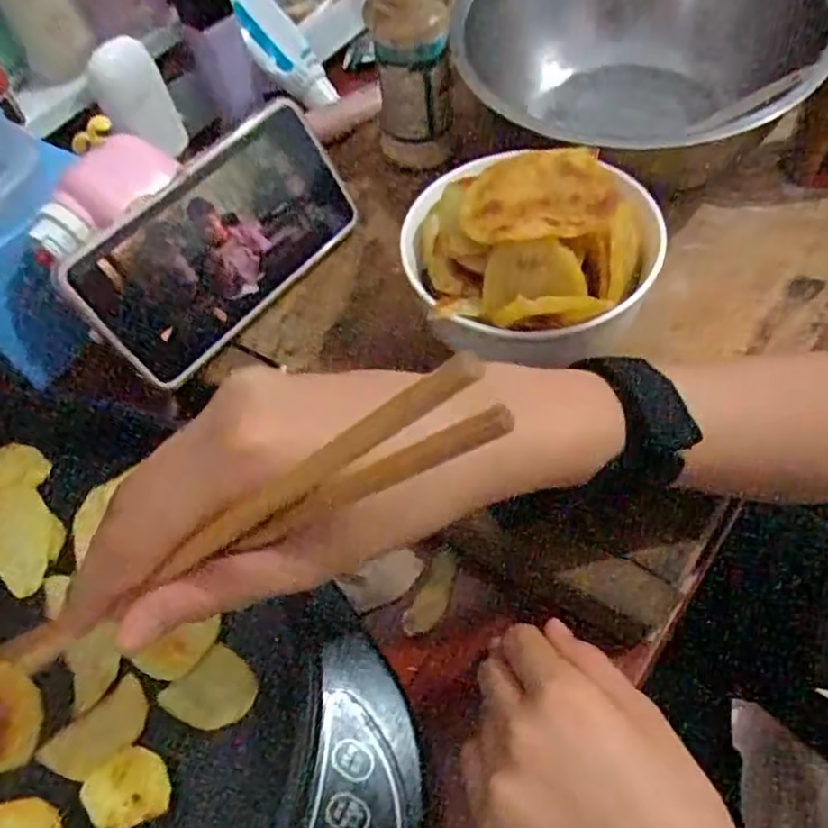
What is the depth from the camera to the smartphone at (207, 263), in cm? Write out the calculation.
Edges: (93, 332), (326, 150)
Real size parallel to the image plane ≈ 16.2 cm
Size in pixels = √((326 - 93)² + (332 - 150)²) = 296 px
Focal length ≈ 700 px
Depth = focal length · real size / size in pixels = 700 · 16.2 / 296 = 38.3 cm
